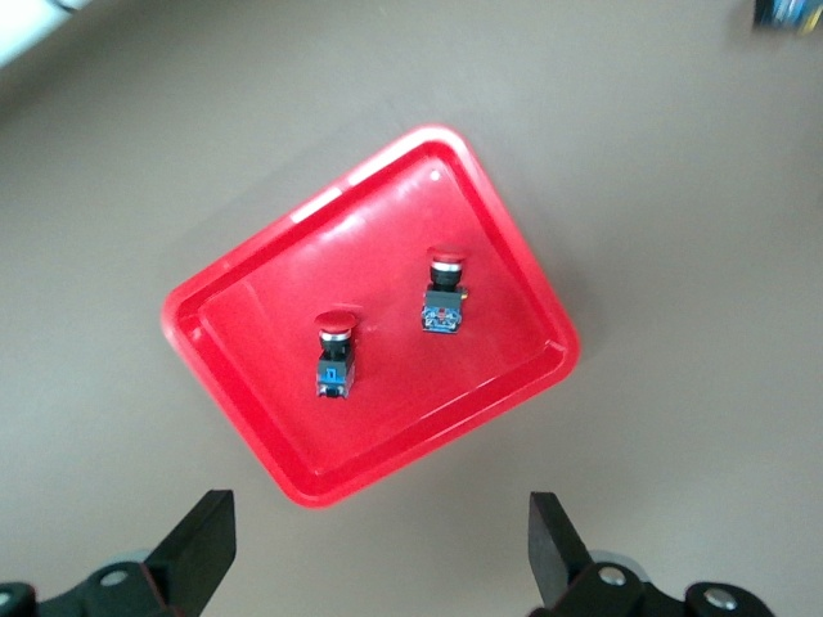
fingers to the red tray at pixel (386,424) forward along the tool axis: 34.1 centimeters
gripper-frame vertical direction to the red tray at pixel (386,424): down
